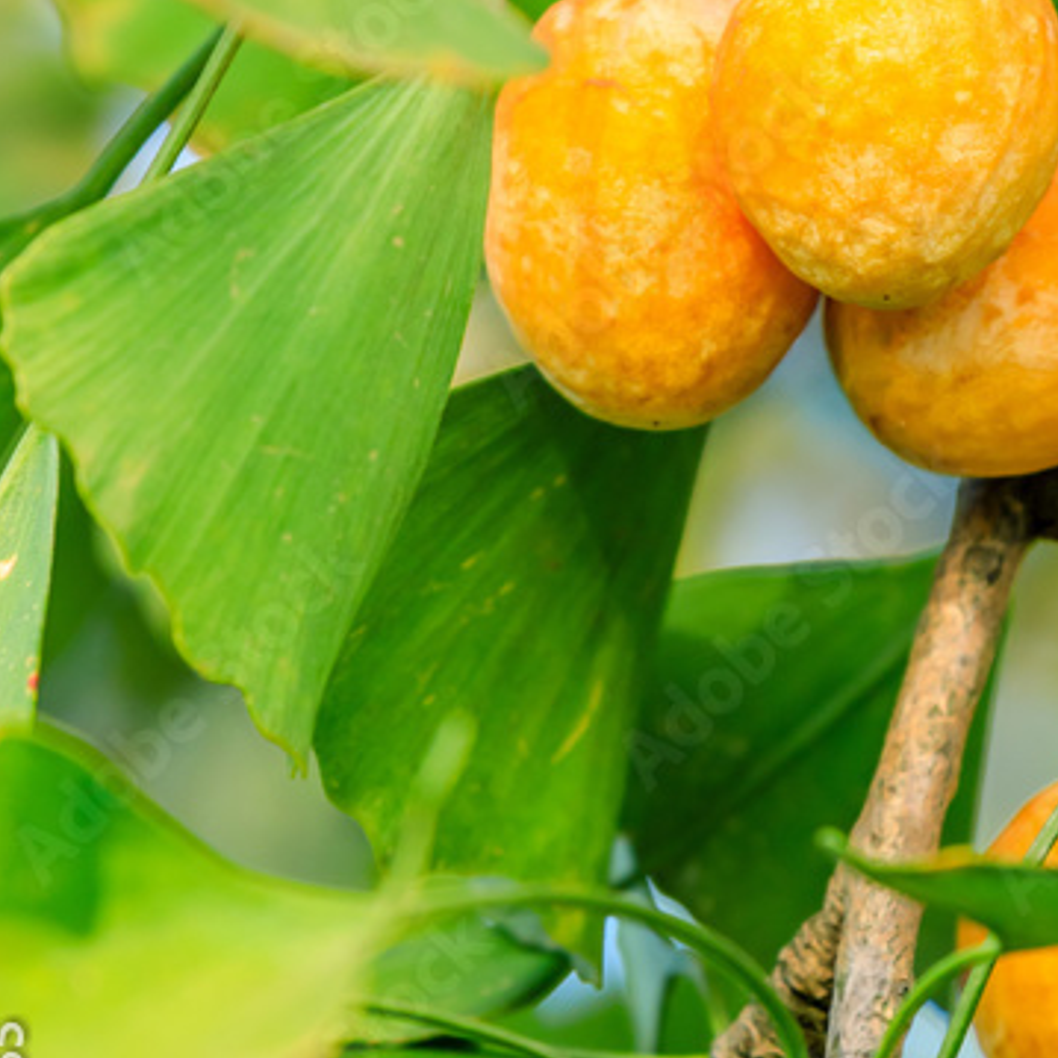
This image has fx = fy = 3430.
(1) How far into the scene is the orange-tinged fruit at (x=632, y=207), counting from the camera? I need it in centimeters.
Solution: around 21 centimeters
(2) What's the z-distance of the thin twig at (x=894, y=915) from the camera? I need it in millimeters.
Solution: around 210 millimeters
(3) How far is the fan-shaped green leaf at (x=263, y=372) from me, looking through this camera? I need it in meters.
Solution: around 0.20 meters
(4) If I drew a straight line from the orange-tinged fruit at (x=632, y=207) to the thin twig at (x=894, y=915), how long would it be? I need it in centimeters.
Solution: around 5 centimeters
